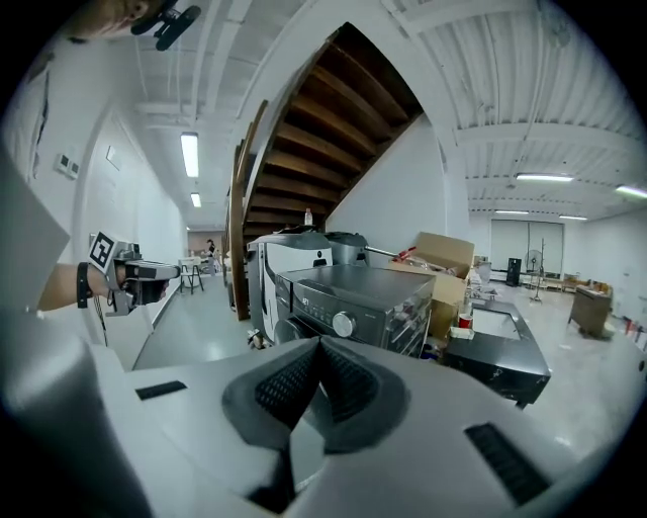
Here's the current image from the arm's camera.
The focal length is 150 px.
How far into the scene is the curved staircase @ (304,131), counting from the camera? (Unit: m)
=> Estimated at 1.134 m.
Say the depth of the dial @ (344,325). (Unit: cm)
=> 35.8 cm, roughly.
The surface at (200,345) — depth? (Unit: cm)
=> 120.0 cm or so.
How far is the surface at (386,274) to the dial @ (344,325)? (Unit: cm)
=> Straight line: 43.3 cm.
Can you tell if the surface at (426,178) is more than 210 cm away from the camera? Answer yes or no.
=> no
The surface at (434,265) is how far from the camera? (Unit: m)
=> The surface at (434,265) sits about 1.113 m away.
